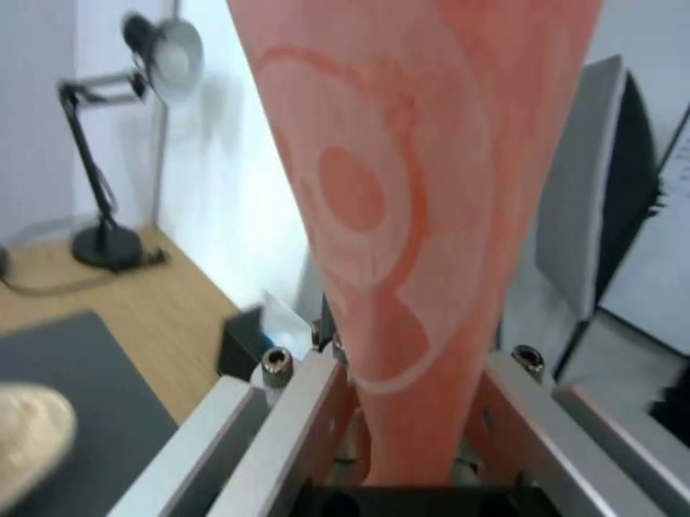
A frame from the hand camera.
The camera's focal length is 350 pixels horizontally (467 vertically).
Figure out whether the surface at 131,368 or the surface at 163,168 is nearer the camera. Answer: The surface at 131,368.
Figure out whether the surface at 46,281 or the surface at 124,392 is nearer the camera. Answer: The surface at 124,392.
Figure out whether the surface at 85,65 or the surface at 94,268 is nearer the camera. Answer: The surface at 94,268.
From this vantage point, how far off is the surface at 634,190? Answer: About 46.1 inches.
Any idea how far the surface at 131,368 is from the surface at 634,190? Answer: About 59.5 inches.
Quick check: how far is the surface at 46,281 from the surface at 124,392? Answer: About 11.7 inches.
